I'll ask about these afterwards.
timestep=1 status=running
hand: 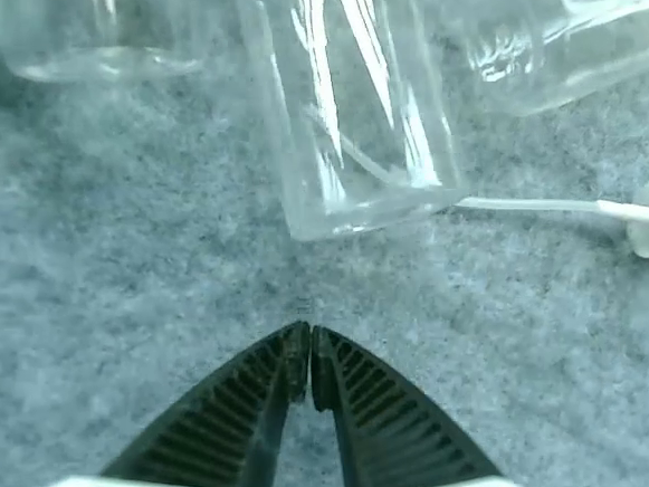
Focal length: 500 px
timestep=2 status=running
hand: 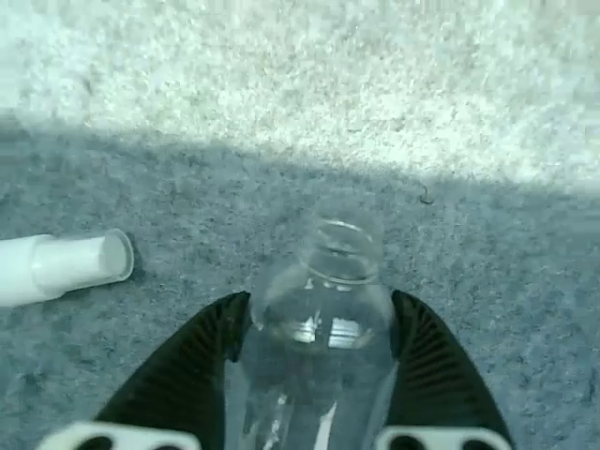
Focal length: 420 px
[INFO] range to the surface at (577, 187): 6.3 in
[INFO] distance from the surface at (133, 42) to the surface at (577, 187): 6.6 in
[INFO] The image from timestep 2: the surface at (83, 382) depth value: 6.7 in
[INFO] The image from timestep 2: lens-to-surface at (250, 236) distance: 6.2 in
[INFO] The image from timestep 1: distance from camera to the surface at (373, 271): 5.4 in
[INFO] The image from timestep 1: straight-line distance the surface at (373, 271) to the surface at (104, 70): 3.4 in
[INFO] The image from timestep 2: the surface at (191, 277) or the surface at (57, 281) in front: the surface at (57, 281)
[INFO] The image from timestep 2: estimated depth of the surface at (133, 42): 5.4 in
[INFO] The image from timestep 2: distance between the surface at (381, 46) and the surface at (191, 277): 4.2 in
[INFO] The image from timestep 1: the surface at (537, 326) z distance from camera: 5.6 in
